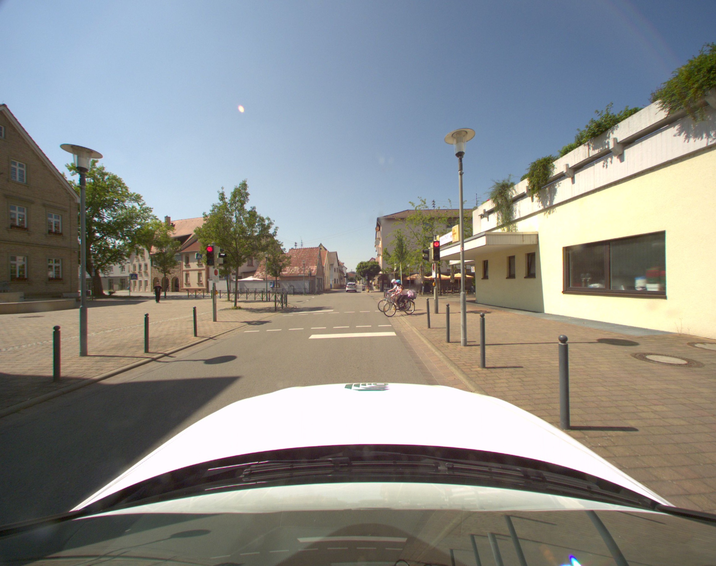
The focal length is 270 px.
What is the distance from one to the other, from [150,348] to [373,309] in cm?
956

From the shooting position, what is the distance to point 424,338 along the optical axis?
6639mm

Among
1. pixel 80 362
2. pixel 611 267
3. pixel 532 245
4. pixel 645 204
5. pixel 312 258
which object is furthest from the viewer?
pixel 312 258

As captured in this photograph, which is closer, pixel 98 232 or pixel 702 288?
pixel 702 288

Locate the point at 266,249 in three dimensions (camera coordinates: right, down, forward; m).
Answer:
(-5.91, -1.93, 16.49)

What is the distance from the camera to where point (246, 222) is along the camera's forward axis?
603 inches

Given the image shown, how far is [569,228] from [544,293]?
8.16 ft

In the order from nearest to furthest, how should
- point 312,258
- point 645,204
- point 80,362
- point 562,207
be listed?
point 80,362 < point 645,204 < point 562,207 < point 312,258

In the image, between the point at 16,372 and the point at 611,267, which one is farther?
the point at 611,267

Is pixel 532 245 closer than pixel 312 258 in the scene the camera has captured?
Yes

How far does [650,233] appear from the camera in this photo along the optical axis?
6537mm

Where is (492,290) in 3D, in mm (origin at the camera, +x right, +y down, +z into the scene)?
(6647, 448, 13747)

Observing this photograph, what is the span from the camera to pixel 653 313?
646cm

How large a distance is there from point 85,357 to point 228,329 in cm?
378

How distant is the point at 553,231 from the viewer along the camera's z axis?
375 inches

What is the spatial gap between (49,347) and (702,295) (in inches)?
585

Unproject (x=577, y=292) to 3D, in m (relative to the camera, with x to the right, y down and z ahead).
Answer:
(6.86, 0.35, 8.59)

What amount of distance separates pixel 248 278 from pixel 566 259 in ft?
137

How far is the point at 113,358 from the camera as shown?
566 centimetres

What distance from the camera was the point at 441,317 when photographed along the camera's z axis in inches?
386

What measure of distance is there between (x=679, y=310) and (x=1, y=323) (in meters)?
21.6

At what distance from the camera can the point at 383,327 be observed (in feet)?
27.9

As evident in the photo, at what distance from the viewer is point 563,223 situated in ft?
29.8
